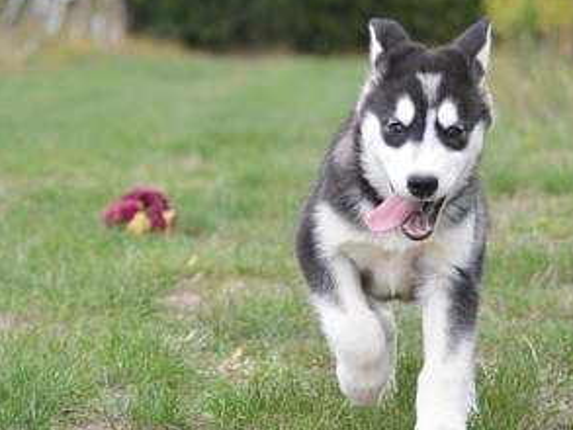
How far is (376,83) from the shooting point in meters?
4.30

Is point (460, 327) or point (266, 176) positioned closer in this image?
point (460, 327)

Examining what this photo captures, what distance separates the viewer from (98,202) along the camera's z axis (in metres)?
7.92

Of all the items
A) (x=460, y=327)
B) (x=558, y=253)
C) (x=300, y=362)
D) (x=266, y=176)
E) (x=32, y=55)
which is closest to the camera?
(x=460, y=327)

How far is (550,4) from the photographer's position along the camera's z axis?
74.3ft

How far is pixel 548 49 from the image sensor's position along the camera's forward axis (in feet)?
69.1

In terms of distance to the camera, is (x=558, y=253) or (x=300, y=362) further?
(x=558, y=253)

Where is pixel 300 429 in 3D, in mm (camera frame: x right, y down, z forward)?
(37, 579, 4045)

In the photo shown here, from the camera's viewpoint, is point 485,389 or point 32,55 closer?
point 485,389

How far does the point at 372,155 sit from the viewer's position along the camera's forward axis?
13.8 ft

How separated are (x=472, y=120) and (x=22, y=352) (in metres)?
1.65

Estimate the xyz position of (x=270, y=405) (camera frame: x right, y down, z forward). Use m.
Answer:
(-0.04, 0.54, 4.27)

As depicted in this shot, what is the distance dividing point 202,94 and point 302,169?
828cm

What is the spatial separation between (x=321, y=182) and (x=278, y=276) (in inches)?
67.4

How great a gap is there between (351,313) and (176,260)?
90.3 inches

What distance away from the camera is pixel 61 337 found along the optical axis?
16.7ft

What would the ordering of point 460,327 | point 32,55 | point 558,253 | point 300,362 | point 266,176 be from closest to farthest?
point 460,327, point 300,362, point 558,253, point 266,176, point 32,55

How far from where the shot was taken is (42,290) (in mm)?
5780

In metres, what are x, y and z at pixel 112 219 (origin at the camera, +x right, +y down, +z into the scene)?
(-0.82, 0.02, 7.09)

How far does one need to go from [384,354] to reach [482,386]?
1.65 ft

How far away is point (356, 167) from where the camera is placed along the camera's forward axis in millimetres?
4314

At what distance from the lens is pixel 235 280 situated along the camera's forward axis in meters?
6.14

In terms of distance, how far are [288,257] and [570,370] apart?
1.96 meters
